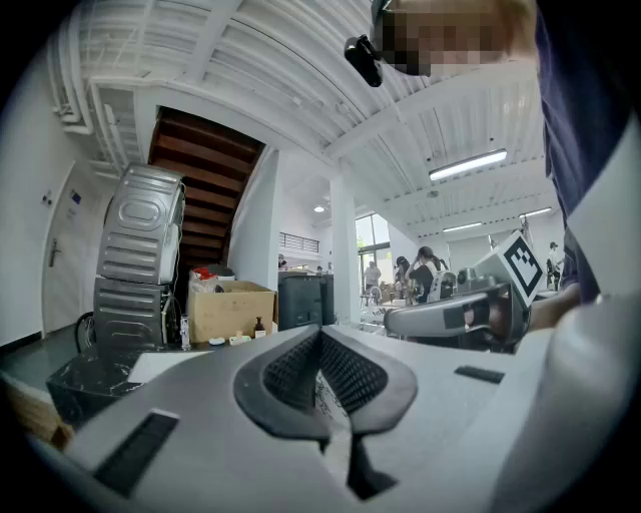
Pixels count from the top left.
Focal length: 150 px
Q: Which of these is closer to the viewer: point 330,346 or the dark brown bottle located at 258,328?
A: Point 330,346 is closer.
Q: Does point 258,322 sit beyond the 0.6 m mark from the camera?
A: yes
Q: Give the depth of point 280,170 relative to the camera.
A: About 1.52 m.
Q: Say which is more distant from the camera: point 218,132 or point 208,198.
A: Point 208,198 lies farther out.
